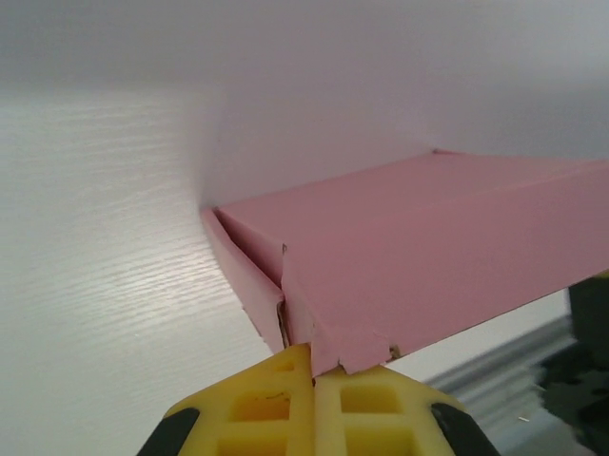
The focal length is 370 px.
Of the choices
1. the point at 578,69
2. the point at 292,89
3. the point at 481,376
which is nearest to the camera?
the point at 292,89

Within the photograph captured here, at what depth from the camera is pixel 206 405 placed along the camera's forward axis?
65 mm

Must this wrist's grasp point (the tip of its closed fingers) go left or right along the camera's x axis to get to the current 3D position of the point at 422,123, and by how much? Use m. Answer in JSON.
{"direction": "right", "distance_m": 0.071}

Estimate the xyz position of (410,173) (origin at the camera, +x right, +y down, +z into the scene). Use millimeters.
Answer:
(53, -26, 180)

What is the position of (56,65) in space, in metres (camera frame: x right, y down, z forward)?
(-0.094, -0.063, 0.142)

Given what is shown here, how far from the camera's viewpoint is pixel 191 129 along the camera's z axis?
170 mm

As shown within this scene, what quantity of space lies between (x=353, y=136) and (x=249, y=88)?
63mm

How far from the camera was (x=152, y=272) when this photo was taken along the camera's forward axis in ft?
0.605

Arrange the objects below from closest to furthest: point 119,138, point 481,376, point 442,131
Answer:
point 119,138 → point 442,131 → point 481,376

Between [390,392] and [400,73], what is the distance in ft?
0.601

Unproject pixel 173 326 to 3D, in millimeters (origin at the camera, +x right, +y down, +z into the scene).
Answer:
(-69, 53, 199)

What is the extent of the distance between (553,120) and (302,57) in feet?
0.673

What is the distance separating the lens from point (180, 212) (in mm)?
180

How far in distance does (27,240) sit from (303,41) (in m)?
0.152

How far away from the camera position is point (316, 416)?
0.198 feet

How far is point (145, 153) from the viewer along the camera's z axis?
16.5 cm

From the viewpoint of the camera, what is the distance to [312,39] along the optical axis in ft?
0.588

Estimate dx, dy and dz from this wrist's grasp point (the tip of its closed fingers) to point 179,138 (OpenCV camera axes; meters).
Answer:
(-0.058, -0.075, 0.076)

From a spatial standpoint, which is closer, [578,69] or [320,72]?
[320,72]

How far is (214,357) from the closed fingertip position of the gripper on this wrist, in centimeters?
14.0

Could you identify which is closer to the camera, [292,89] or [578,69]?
[292,89]

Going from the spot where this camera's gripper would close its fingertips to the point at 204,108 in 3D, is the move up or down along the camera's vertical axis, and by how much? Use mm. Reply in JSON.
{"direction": "up", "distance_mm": 89}

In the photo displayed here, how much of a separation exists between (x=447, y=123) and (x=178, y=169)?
0.163m

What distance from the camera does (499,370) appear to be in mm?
354

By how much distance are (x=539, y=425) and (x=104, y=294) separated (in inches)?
19.28

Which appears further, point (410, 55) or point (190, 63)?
point (410, 55)

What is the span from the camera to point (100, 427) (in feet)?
0.658
